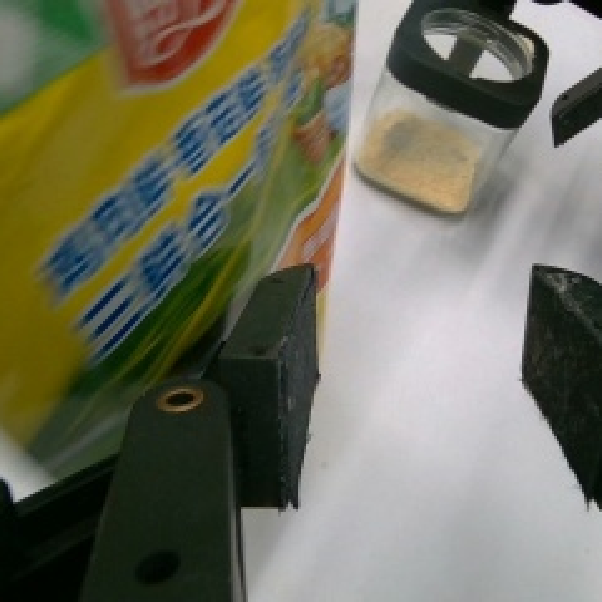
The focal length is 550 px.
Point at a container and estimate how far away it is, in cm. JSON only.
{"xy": [462, 79], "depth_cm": 24.2}
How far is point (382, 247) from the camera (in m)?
0.284
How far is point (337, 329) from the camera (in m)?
0.250
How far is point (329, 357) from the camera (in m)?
0.241
